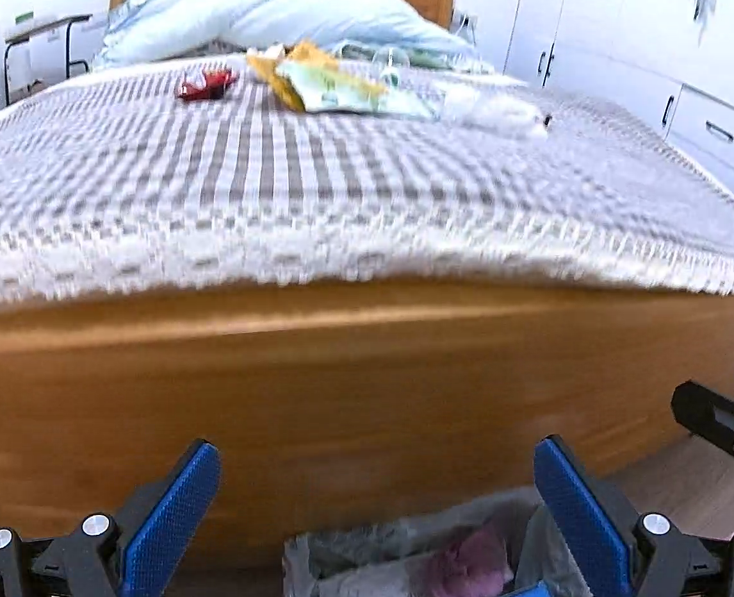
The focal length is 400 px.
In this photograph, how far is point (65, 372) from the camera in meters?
0.124

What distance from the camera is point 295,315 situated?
141mm

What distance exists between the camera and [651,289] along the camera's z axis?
190 mm

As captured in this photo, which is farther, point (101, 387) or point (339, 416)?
point (339, 416)

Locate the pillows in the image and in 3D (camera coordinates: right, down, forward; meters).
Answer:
(278, 16), at (-0.284, -0.914, 1.014)

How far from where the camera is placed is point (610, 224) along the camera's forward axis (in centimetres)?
18.2

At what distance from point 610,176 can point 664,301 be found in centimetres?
13.6

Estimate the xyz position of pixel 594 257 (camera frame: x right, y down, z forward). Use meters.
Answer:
(0.111, -0.022, 0.170)

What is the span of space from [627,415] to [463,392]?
21.8 cm

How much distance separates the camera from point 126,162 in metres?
0.167

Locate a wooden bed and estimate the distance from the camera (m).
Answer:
[317, 388], 0.161 m

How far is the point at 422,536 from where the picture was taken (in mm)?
308

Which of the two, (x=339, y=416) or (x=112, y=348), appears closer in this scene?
(x=112, y=348)

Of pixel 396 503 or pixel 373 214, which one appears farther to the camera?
pixel 396 503

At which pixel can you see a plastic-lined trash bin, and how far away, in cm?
(563, 571), 27.9 cm

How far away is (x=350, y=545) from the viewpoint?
0.284 meters

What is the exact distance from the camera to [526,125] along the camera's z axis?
0.345 meters

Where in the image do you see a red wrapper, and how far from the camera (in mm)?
[205, 85], 319 mm

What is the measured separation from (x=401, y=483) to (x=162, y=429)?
0.158 metres

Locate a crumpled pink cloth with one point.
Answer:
(471, 565)

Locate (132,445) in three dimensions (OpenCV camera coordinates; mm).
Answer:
(-114, 68, 156)

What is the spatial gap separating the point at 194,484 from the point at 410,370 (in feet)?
0.341
